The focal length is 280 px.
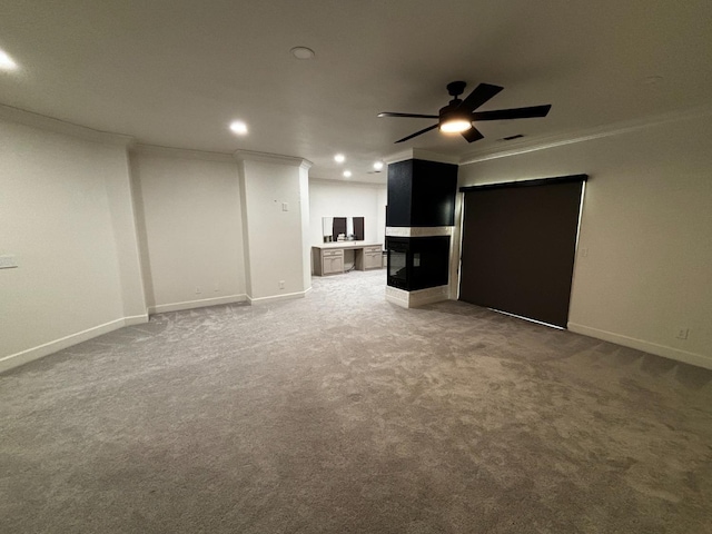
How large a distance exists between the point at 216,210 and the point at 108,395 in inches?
131

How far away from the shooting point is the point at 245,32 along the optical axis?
1.76m

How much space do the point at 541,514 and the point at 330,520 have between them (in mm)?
1121

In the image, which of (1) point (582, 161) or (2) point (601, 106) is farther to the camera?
(1) point (582, 161)

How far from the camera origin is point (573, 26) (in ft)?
5.57

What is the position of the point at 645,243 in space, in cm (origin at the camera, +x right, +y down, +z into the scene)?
(347, -29, 333)

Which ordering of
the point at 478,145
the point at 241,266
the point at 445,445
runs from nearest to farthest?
the point at 445,445, the point at 478,145, the point at 241,266

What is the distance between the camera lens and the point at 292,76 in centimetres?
228

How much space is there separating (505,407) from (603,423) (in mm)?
683

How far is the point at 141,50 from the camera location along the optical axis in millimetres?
1949

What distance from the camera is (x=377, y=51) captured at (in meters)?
1.96

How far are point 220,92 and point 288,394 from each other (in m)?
2.84

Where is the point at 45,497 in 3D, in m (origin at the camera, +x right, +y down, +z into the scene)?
(-1.76, 1.31, 1.58)

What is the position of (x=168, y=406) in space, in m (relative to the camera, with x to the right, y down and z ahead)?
(-1.59, 1.18, 2.36)

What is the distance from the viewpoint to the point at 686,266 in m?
3.09

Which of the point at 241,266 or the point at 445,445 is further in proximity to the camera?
the point at 241,266

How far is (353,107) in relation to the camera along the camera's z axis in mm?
2898

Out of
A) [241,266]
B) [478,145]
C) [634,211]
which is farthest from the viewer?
[241,266]

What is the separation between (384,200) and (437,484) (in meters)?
8.05

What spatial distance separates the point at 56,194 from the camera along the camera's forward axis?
3.37m

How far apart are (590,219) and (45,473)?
19.0 feet

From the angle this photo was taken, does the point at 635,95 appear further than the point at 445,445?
Yes

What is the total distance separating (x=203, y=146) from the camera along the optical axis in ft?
14.5
